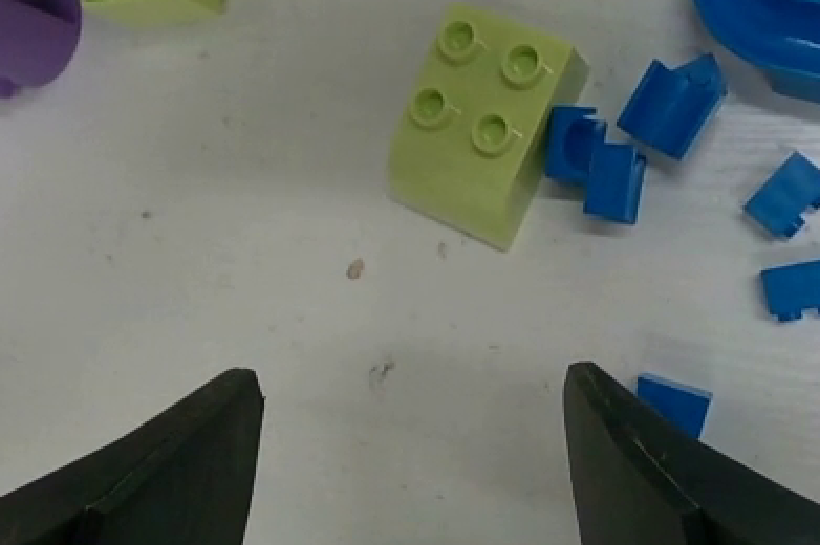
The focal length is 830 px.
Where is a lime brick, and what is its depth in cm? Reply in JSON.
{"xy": [466, 154], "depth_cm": 18.4}
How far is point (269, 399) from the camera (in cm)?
22.4
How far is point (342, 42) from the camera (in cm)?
21.8
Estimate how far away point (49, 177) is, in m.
0.254
